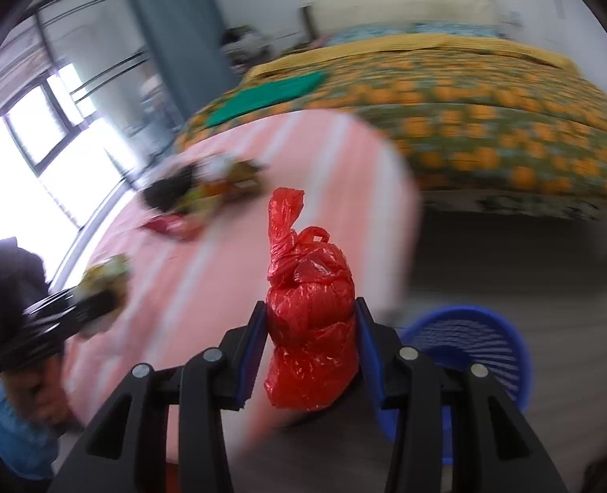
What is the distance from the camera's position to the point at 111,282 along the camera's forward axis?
17.8 centimetres

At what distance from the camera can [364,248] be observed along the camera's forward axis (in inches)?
7.82

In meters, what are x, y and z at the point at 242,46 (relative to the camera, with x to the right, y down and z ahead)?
(-0.568, -1.828, 1.625)

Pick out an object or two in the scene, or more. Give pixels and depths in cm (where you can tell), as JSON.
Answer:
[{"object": "floor", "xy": [526, 257]}, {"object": "bed", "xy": [486, 118], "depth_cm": 32.5}]

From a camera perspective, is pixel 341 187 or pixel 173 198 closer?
pixel 341 187

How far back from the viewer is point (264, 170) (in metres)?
0.343

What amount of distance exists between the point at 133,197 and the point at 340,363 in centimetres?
66.3

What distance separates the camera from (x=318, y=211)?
0.810 feet

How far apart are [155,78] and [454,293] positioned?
301.7 centimetres

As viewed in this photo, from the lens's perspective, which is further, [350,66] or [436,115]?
[350,66]

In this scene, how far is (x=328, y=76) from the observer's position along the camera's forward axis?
24.72 inches

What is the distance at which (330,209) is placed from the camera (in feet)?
0.798

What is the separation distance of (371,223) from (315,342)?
139mm

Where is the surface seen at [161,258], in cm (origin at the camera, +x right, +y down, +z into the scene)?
(-19.6, 1.5, 29.6)

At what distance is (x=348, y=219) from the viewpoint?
225mm

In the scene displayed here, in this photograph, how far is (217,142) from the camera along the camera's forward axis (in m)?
0.517

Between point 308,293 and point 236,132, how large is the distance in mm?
521

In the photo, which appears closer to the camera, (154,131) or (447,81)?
(447,81)
